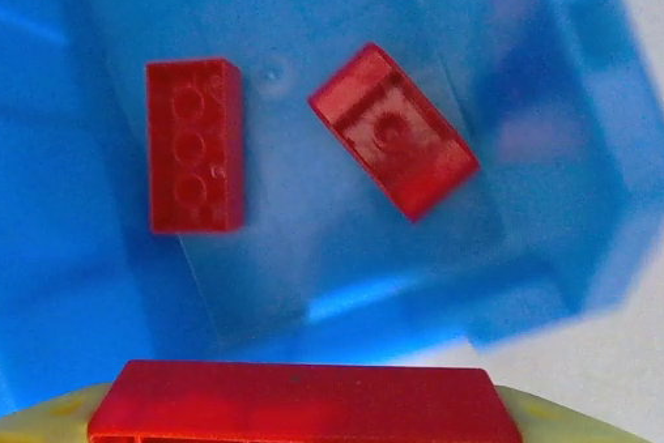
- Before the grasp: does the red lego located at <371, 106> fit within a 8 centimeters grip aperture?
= Yes.
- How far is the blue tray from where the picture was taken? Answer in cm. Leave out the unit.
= 13.2
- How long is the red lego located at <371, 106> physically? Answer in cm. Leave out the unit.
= 5.8
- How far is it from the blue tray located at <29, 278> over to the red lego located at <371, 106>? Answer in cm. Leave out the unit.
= 12.3
